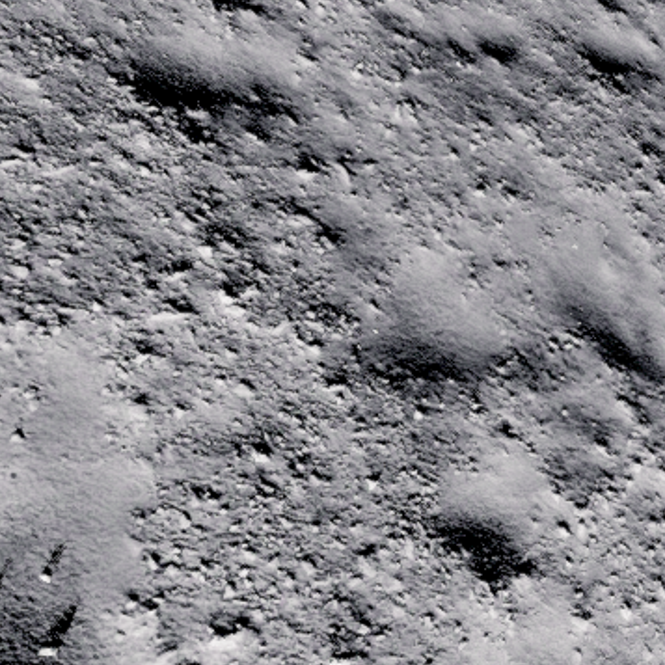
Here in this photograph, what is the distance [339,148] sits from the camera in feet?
13.5

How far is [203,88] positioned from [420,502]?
2852 millimetres

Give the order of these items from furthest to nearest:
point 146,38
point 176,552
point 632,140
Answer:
1. point 632,140
2. point 146,38
3. point 176,552

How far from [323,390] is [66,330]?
128 cm

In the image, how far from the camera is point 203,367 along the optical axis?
10.7 ft

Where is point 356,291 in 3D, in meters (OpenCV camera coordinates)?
(0.17, -0.24, 3.71)

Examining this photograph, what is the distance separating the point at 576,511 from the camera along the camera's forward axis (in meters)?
3.61

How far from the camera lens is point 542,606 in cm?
331

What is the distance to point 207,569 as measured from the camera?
2908 millimetres

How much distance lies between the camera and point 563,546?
3.49m

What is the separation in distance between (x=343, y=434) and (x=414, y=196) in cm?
179

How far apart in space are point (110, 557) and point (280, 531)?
75cm

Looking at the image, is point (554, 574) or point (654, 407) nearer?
point (554, 574)

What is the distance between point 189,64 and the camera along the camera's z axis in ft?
13.1

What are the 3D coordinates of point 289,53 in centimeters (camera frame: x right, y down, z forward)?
(-26, -192, 430)

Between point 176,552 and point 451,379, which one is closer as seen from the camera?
point 176,552

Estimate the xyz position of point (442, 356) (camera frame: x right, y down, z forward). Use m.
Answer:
(0.72, 0.16, 3.73)

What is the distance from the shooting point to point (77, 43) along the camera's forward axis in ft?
12.5

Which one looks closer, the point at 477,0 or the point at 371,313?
the point at 371,313

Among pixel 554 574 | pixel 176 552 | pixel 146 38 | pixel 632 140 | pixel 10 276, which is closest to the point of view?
pixel 176 552

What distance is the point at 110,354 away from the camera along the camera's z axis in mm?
3152

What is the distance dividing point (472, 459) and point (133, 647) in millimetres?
1969

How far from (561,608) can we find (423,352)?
1.75 m
